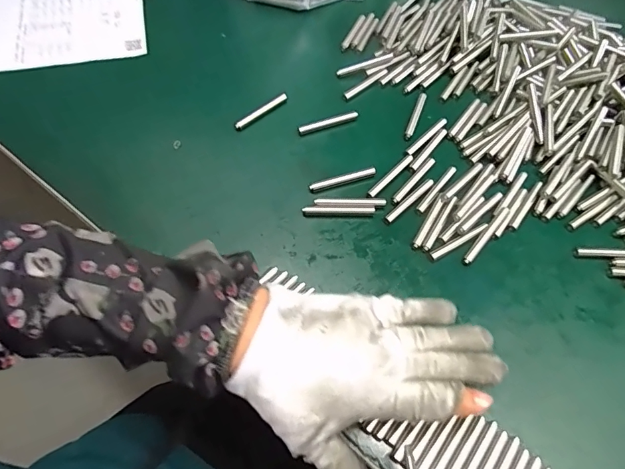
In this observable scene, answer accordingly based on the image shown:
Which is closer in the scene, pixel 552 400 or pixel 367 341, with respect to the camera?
pixel 367 341

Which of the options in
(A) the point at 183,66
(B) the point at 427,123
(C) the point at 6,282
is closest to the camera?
(C) the point at 6,282

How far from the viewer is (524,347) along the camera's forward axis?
298mm

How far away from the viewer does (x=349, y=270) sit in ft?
1.08

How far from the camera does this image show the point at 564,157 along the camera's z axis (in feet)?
1.23

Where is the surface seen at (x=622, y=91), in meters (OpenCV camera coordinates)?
(0.294, -0.136, 0.387)

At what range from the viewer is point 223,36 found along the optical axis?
1.558 ft

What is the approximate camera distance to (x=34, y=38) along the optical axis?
1.532 ft

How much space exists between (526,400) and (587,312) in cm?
8.8

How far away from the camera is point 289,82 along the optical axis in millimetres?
440

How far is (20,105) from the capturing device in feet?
1.41

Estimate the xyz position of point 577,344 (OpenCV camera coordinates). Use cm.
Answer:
(19.3, 8.0, 30.0)

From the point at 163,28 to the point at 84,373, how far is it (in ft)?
3.01

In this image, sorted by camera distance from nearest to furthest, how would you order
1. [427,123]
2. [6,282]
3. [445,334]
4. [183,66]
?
[6,282]
[445,334]
[427,123]
[183,66]

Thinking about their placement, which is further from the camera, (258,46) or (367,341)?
(258,46)

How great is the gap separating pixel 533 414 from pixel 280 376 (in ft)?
0.56

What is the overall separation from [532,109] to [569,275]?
166 millimetres

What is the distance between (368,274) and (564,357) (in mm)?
152

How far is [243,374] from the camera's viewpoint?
0.24m

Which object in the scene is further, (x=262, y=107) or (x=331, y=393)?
(x=262, y=107)

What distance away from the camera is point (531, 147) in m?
0.38

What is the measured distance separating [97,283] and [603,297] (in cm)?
34.8

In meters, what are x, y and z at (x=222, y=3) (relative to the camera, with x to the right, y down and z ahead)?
(-0.103, -0.266, 0.505)
